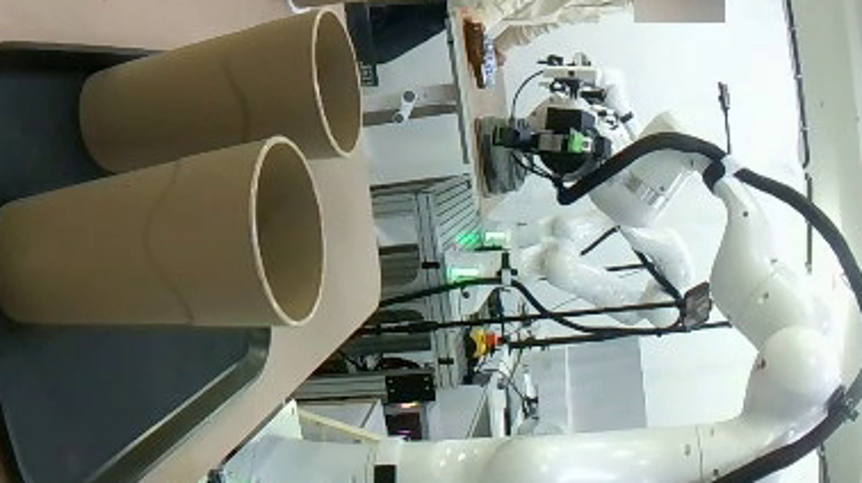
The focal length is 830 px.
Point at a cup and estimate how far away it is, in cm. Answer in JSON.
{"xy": [199, 240], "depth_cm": 33.8}
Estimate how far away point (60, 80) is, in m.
0.453
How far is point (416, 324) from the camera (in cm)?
244.8
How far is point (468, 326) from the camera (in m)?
2.482
